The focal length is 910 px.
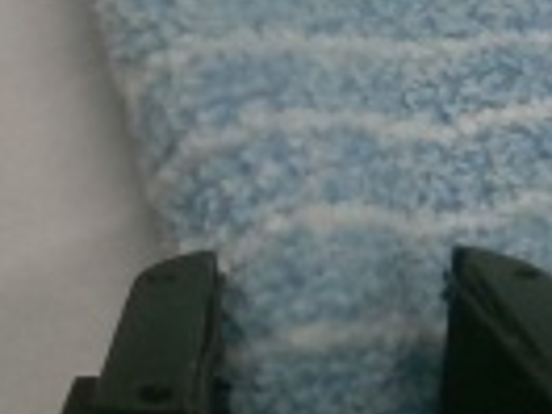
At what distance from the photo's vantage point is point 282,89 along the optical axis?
118mm

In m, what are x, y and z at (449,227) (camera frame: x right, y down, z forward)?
(0.020, 0.003, 0.107)

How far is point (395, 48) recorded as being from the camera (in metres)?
0.13

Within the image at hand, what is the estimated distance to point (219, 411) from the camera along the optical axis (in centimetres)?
8.8

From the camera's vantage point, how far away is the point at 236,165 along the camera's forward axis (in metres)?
0.11

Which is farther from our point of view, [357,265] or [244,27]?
[244,27]

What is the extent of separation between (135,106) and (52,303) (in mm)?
28

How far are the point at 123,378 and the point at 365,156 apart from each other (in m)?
0.05

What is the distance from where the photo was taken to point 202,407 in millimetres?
74

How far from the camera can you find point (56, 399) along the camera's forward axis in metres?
0.11

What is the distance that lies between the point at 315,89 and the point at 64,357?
0.05m

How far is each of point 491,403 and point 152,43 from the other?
0.07 m

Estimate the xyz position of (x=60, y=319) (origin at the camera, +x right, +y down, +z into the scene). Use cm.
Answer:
(-2.8, 1.5, 11.8)

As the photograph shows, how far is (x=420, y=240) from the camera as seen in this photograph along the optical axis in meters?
0.10

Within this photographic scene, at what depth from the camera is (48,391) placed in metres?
0.11

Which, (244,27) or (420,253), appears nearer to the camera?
(420,253)

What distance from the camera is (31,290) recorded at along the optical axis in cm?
11.9

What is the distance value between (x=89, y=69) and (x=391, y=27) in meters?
0.04

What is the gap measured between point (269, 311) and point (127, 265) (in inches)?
1.49

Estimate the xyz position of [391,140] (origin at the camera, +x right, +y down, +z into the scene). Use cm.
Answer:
(1.5, -0.8, 11.9)
